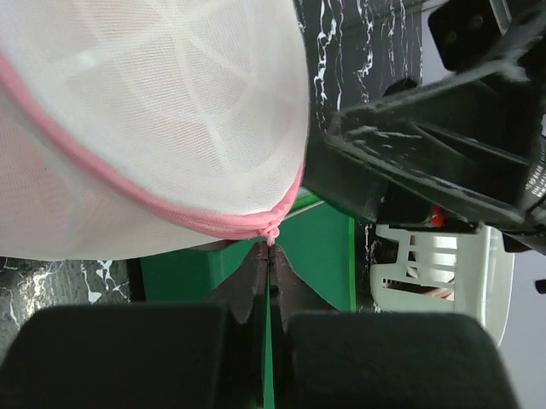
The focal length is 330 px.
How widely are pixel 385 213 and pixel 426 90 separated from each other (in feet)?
0.285

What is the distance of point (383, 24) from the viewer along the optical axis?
0.537m

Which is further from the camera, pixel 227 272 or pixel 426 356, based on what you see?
pixel 227 272

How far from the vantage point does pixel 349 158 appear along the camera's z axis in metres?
0.196

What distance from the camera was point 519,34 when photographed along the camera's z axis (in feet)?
0.484

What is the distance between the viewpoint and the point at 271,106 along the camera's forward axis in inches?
5.33

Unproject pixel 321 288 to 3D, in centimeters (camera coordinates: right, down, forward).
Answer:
(5.0, 8.6, 35.2)

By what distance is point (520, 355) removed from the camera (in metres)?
0.706

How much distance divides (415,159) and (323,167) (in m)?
0.065

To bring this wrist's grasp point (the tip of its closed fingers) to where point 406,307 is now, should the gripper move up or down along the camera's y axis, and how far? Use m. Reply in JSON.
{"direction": "down", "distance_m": 0.120}

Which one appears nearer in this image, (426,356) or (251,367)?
(426,356)

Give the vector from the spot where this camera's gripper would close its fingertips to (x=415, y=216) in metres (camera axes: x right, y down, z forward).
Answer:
(0.079, -0.014, 0.031)

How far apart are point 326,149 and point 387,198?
5.1 centimetres

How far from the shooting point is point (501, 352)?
2.396 feet

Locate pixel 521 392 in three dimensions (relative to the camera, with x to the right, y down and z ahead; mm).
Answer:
(530, 396, 706)

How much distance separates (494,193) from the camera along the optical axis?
13.8cm

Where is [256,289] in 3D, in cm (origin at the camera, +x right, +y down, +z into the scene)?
(-0.5, 2.3, 9.2)

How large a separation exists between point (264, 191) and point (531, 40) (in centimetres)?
12.9

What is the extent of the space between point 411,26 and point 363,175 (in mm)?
584

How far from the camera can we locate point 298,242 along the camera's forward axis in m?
0.301

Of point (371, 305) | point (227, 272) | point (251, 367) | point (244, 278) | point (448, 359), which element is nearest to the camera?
point (448, 359)

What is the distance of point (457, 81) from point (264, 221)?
9.7cm

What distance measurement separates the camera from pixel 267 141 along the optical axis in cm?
13.4

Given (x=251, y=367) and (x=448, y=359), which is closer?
(x=448, y=359)

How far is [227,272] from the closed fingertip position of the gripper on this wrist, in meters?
0.057

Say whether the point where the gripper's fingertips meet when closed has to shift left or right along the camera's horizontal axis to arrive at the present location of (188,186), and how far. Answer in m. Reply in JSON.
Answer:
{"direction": "left", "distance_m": 0.027}

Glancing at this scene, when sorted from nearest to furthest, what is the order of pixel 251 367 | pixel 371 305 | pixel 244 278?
pixel 251 367
pixel 244 278
pixel 371 305
